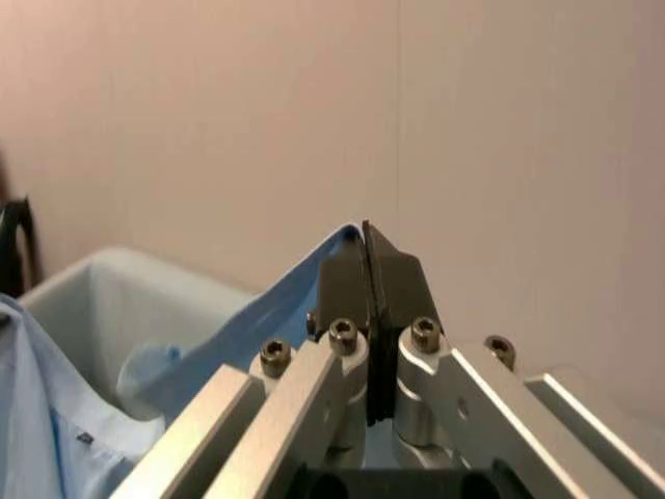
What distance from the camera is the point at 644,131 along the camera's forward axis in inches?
13.73

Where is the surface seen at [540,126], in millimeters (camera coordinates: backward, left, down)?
(-403, -255, -113)

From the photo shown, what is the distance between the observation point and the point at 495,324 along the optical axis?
464 mm

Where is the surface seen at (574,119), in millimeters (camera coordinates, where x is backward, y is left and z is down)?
(-383, -281, -114)

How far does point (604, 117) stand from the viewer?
1.203 ft

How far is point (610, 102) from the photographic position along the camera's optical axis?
362 millimetres

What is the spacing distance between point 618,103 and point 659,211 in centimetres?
9.5

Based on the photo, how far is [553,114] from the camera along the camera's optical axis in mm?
394

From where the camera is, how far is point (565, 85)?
384 millimetres

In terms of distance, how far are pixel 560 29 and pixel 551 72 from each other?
3.5 centimetres

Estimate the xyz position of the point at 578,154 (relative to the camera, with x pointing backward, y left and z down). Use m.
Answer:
(-0.384, -0.286, -0.084)

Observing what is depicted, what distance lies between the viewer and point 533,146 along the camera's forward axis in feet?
1.343

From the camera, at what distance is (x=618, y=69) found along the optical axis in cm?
35.5

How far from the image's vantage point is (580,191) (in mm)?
386
